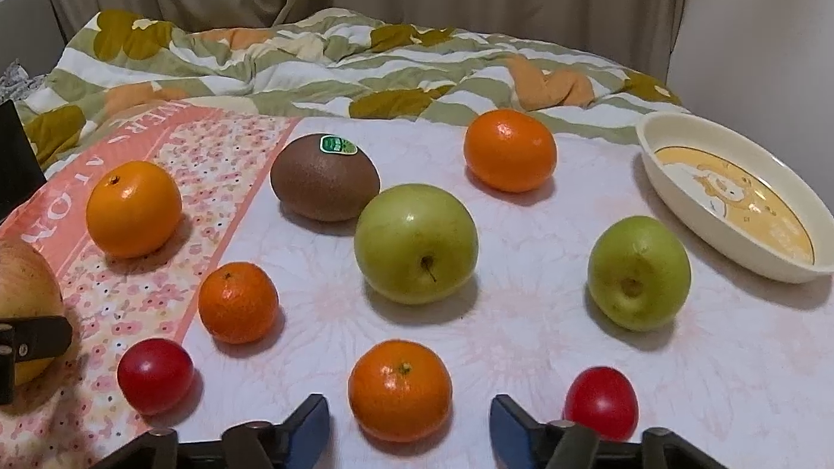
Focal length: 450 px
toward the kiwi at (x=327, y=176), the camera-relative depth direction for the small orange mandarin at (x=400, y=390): farther
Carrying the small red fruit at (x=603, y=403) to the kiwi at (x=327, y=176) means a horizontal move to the left in the frame.
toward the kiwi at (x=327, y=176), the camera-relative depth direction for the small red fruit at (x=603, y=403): farther
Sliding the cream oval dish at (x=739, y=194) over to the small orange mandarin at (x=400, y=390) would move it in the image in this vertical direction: down.
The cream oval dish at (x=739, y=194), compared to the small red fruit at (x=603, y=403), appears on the right side in the image.
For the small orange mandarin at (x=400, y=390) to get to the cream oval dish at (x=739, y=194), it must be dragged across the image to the right.
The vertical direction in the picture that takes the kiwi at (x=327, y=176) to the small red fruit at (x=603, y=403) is down.
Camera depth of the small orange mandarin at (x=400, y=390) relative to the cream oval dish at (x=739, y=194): closer.
